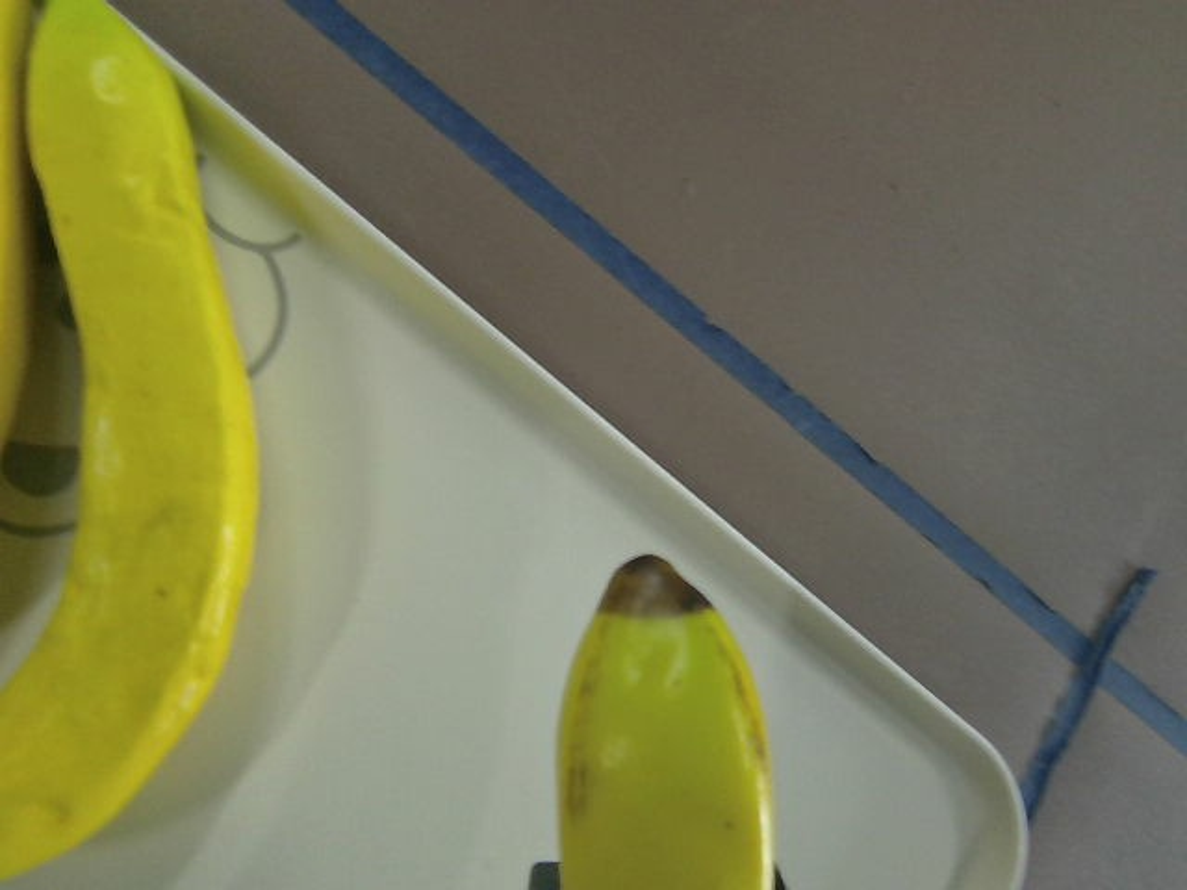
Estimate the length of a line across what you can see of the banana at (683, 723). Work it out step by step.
Actual size ≈ 3.3 cm
Edge pixels: (561, 723), (763, 723)
Apparent size = 763 - 561 = 202 px
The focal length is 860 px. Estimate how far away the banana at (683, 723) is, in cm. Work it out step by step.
Depth = focal length · actual size / apparent size = 860 · 3.3 / 202 = 14.0 cm
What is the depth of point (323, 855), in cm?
20.5
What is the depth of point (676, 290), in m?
0.251
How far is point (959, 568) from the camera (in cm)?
26.8
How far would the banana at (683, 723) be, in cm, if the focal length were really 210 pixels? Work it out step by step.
Depth = focal length · actual size / apparent size = 210 · 3.3 / 202 = 3.4 cm
